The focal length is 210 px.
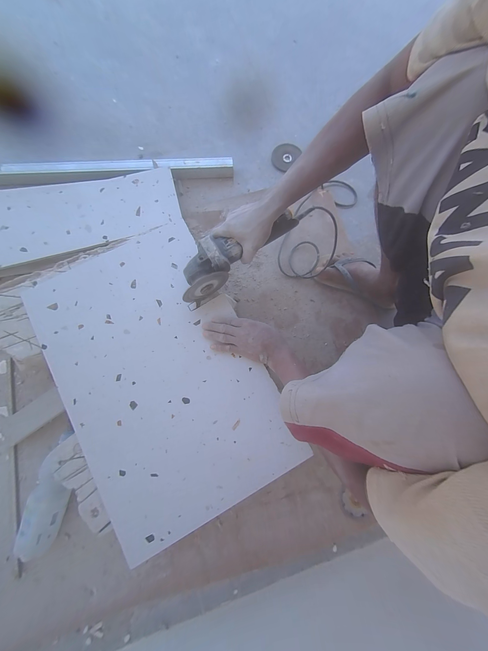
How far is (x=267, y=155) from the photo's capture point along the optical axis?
0.665 metres

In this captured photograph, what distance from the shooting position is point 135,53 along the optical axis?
714mm

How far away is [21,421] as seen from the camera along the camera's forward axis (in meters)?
0.495

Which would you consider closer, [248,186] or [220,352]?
[220,352]

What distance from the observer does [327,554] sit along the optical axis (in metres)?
0.514

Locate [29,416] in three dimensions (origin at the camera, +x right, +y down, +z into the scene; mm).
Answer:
(-500, 212, 495)

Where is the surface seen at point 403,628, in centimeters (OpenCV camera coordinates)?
(27.3, 51.9, 36.4)

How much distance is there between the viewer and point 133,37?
0.724m

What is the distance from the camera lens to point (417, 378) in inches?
5.84

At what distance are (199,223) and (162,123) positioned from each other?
37.7 centimetres

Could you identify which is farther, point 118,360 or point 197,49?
point 197,49

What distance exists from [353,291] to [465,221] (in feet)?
1.447

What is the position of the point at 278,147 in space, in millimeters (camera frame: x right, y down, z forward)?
(108, -560, 669)

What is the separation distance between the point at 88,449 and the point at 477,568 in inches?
21.42

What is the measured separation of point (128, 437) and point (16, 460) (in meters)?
0.328

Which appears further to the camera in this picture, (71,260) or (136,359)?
(71,260)

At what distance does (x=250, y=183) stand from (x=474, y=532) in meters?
0.773

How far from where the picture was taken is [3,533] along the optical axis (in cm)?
49.0

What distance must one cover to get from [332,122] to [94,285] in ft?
1.760

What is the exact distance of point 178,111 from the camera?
2.213ft

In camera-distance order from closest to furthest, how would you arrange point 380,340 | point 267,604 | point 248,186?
point 380,340 < point 267,604 < point 248,186

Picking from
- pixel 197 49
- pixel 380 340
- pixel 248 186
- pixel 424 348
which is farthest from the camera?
pixel 197 49

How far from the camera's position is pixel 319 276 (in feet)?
1.900
